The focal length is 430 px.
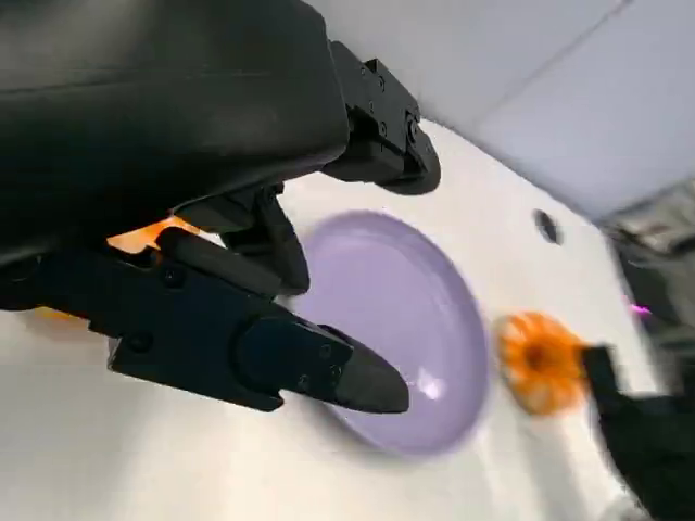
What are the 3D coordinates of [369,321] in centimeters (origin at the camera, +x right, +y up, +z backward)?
(1.3, -4.7, -33.4)

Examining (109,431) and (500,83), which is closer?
(109,431)

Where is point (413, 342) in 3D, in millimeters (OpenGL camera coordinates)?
(48, -65, -347)

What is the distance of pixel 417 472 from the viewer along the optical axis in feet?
0.998

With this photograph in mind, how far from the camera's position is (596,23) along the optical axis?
0.454 metres

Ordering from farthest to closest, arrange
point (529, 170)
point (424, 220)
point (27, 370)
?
point (529, 170) → point (424, 220) → point (27, 370)

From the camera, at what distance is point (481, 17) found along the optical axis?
0.464 m

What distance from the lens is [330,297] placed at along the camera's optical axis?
1.060 ft

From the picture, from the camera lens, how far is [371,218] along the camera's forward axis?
0.379 metres

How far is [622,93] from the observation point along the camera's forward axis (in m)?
0.523

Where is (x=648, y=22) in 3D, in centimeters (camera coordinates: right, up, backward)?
(31.2, 25.5, -44.7)

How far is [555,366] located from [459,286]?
4.60 inches

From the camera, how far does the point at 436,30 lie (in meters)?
0.479

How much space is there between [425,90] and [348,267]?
0.317 metres

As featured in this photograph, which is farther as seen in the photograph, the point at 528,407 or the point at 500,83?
the point at 500,83

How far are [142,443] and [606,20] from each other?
1.864ft

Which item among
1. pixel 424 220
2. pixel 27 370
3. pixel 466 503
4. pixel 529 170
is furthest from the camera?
pixel 529 170

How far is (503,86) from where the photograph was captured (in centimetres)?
53.3

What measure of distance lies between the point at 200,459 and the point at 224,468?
0.015m

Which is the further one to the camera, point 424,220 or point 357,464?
point 424,220

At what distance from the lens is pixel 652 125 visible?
56.0 cm

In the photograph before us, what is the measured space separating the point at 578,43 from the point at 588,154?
187 millimetres

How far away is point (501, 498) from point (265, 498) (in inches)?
7.65
